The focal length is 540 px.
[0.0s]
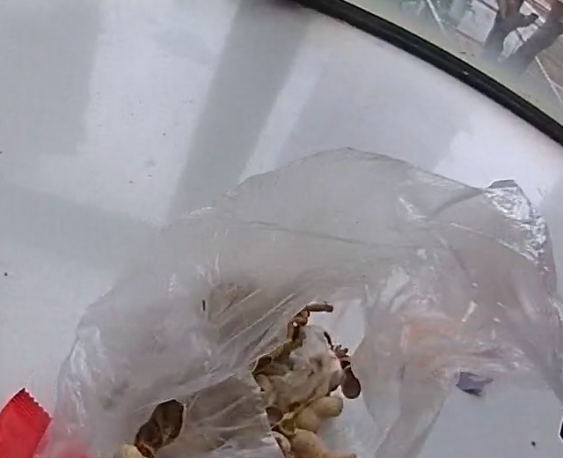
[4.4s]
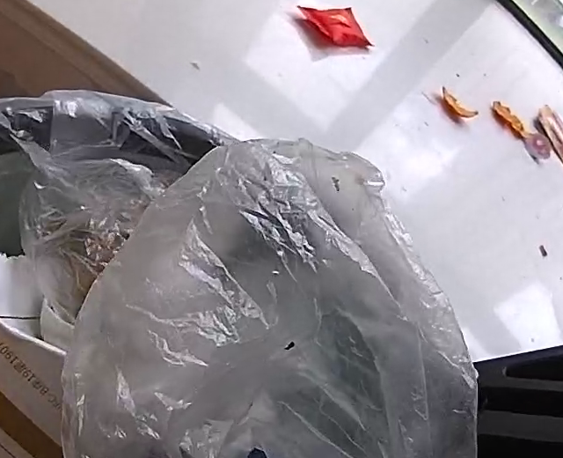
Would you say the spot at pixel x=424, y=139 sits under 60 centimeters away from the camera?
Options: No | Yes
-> Yes
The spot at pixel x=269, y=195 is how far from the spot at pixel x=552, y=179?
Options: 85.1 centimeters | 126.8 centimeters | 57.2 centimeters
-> 57.2 centimeters
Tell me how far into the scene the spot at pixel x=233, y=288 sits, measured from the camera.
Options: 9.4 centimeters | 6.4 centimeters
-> 9.4 centimeters
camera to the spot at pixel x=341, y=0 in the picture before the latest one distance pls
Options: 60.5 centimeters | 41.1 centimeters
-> 60.5 centimeters
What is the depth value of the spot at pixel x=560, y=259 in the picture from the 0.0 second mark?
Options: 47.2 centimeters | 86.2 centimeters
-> 47.2 centimeters
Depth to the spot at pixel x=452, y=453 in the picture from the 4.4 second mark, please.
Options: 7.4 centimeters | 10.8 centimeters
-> 10.8 centimeters
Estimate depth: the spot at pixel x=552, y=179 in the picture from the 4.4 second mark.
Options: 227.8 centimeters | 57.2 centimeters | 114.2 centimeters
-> 57.2 centimeters
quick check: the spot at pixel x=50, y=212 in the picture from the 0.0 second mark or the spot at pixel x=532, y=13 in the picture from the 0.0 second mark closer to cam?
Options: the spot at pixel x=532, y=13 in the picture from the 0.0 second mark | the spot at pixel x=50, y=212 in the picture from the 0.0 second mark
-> the spot at pixel x=50, y=212 in the picture from the 0.0 second mark
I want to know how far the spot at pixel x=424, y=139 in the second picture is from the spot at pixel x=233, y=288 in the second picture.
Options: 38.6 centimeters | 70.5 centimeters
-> 38.6 centimeters
